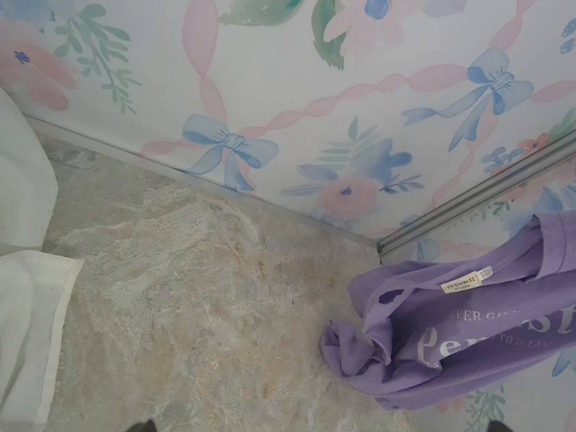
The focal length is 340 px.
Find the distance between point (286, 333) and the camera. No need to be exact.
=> 52 centimeters
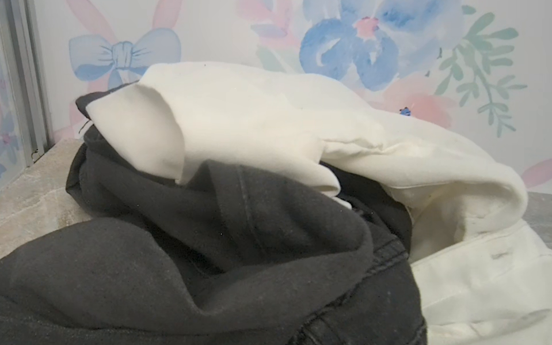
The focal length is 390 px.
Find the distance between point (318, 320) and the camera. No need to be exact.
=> 18 centimeters
